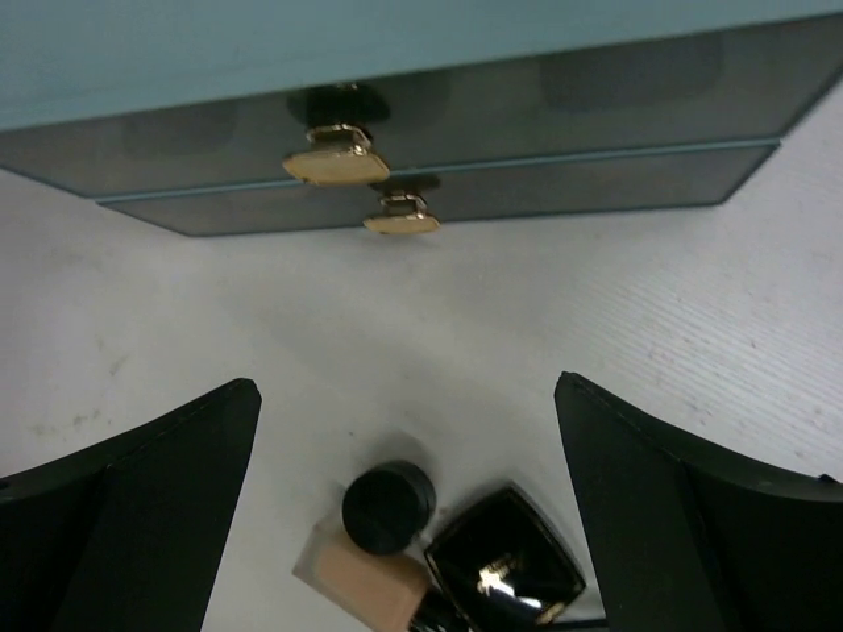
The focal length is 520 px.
A robot ignoring depth compares the image sizes of the gold handle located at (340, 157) and the black round compact. Would it overestimate or underestimate the true size of the black round compact relative to the gold handle?
Options: underestimate | overestimate
underestimate
Relative to the black round compact, does the gold handle belong to the background or the foreground of the shot?
Options: the foreground | the background
the foreground
